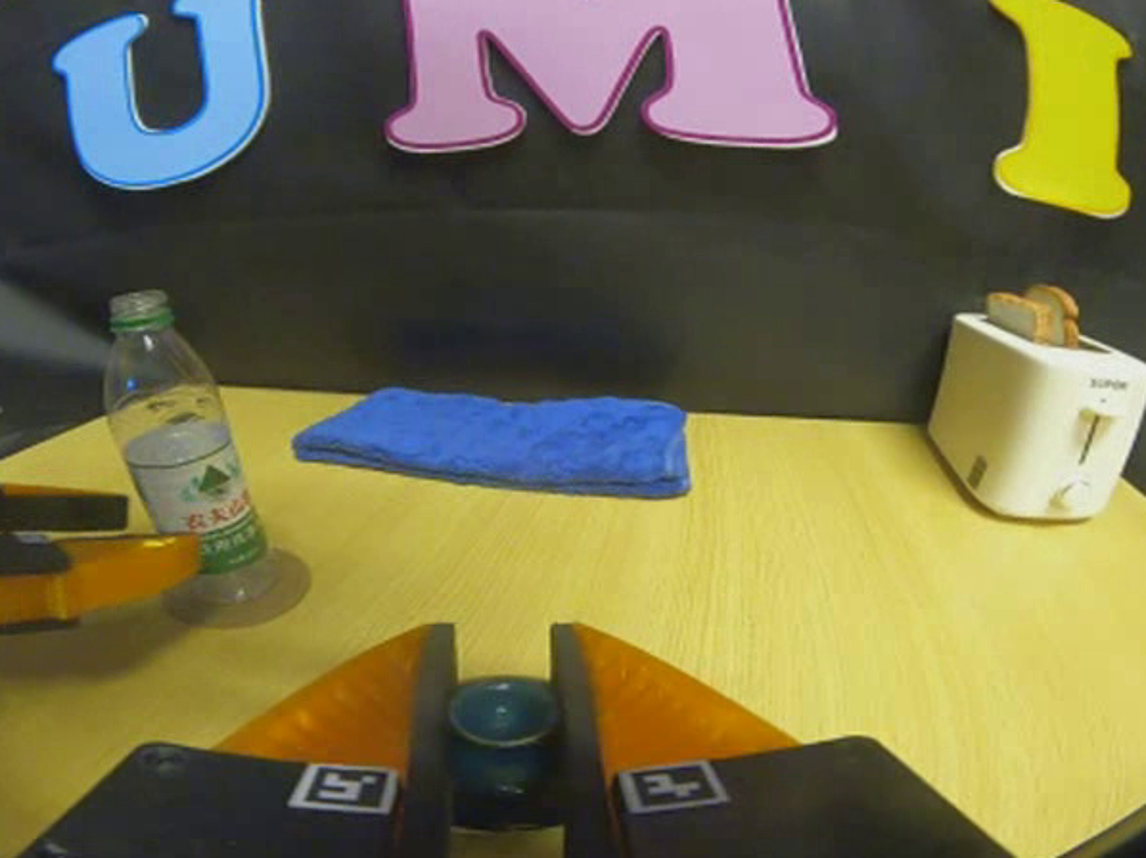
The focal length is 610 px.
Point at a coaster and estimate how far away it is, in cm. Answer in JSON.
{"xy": [265, 590], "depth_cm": 33.8}
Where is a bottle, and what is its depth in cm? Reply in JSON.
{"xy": [186, 452], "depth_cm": 27.3}
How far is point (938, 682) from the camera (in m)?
0.226
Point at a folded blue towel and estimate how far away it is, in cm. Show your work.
Pixel: (497, 443)
Edge pixels: (304, 431), (686, 451)
Size in the image = sqrt((686 - 304)^2 + (451 - 431)^2) = 383 px
Actual size ≈ 32.9 cm
Distance = focal length * actual size / size in the image = 610 * 32.9 / 383 = 52.4 cm
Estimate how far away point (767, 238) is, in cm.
47.9
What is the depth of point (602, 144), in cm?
46.8
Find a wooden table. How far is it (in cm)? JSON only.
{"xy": [802, 608], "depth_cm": 30.8}
